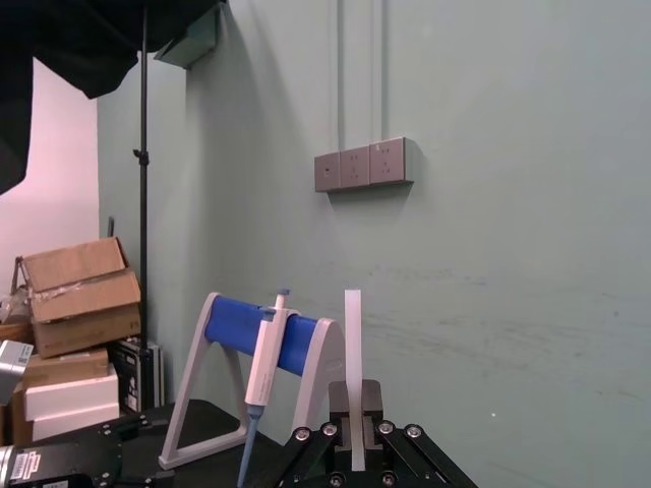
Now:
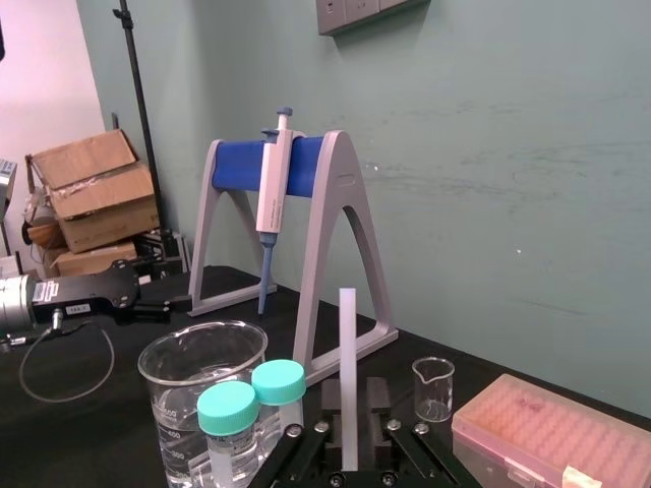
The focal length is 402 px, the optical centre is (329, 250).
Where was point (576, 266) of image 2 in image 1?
[547, 438]
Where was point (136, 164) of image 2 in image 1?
[125, 271]
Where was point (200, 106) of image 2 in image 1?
[197, 228]
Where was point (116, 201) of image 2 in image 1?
[98, 307]
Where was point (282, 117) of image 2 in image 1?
[279, 297]
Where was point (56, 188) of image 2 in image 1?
[39, 291]
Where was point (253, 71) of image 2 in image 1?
[252, 208]
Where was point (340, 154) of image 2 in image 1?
[330, 341]
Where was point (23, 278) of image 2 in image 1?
[8, 451]
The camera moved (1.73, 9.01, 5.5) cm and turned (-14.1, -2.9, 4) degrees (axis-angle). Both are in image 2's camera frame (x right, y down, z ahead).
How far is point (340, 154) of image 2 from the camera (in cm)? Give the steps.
Match in image 1: (330, 341)
Lens distortion: small
With the camera's turn undone = (330, 341) rotated by (14.1, 2.9, -4) degrees = (353, 240)
Parallax in y = 240 − 154 = 86 px
Pixels from centre = 240 − 250 = -10 px
Depth = (focal length × move down − pixels from centre × move ahead) / parallax = (402 × 9.01 − (-10) × 5.5) / 86 = (3622.02 − (-55)) / 86 = 3677.02 / 86 = 42.8 cm
